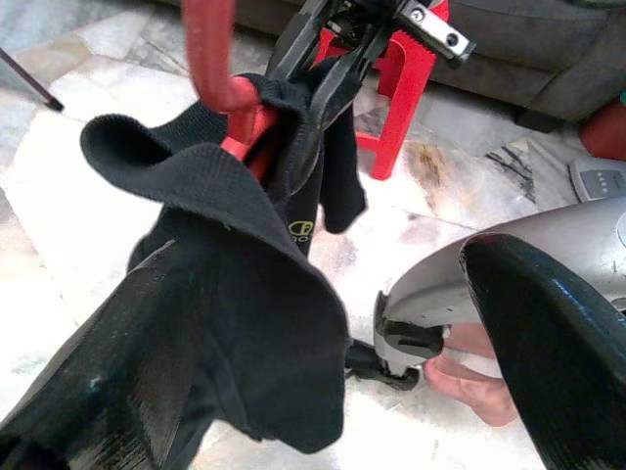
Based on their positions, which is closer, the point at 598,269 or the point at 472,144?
the point at 598,269

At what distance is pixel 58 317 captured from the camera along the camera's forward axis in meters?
0.77

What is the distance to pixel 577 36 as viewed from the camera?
0.98 metres

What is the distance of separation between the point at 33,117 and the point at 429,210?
3.351 ft

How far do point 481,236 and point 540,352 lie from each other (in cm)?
3.2

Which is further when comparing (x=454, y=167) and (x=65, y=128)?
(x=454, y=167)

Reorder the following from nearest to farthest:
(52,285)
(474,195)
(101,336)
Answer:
1. (101,336)
2. (52,285)
3. (474,195)

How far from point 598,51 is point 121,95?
1.24 meters

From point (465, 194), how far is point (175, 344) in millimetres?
1150

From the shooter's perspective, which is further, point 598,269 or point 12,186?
point 12,186

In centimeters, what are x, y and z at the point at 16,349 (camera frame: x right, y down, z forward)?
(-55.7, 21.7, 72.9)

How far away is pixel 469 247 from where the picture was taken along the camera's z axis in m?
0.10

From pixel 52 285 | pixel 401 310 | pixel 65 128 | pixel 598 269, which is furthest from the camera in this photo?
pixel 65 128

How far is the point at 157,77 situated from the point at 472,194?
3.054 feet

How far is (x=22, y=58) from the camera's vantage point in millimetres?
1013

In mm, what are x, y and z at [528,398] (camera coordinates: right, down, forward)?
(42, 32, 76)

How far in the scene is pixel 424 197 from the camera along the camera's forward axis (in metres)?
1.09

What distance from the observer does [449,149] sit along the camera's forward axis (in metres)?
1.19

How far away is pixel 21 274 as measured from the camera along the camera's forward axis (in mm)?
789

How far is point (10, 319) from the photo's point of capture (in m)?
0.75

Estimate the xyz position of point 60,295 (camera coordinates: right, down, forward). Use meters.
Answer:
(-0.511, 0.125, 0.783)

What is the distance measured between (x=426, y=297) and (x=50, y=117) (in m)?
1.00

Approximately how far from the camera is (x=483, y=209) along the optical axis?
111.0 centimetres
